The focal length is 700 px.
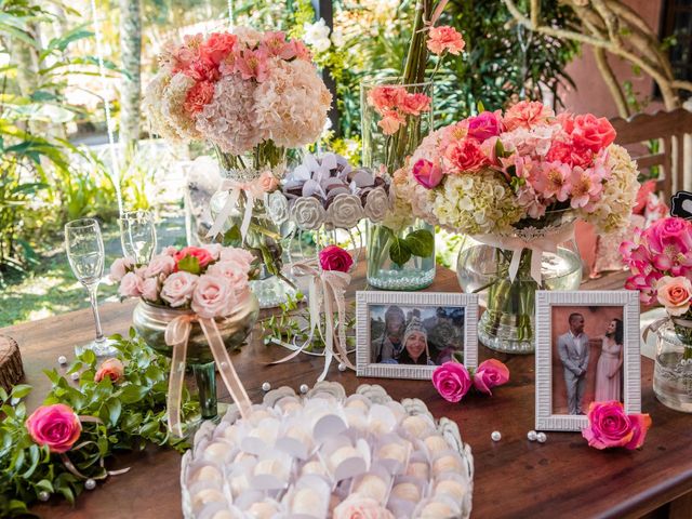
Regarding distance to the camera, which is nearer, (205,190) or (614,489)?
(614,489)

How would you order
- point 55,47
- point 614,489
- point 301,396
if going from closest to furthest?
point 614,489 < point 301,396 < point 55,47

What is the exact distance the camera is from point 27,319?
3439 mm

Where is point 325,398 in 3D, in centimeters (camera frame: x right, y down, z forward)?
(-3, 21, 104)

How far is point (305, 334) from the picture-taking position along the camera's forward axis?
149cm

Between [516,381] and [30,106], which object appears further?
[30,106]

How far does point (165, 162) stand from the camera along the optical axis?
13.6ft

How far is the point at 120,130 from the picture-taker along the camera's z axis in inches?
162

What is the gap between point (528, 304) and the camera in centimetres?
137

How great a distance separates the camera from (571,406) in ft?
3.76

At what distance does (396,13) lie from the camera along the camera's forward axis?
4.22 meters

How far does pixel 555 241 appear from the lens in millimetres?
1269

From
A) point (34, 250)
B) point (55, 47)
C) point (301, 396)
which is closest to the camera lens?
point (301, 396)

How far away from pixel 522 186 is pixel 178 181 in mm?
3337

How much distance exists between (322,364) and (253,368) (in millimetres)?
138

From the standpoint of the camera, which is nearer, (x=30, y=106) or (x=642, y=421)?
(x=642, y=421)

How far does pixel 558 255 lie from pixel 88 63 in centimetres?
287

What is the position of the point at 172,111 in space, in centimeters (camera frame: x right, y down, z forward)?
(-35, -30, 142)

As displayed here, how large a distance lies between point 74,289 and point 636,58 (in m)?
3.15

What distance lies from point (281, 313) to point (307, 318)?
0.10 meters

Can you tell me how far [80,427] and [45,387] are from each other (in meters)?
0.33

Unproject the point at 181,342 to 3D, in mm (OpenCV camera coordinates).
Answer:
(-241, 121, 1026)

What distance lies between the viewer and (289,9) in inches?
138
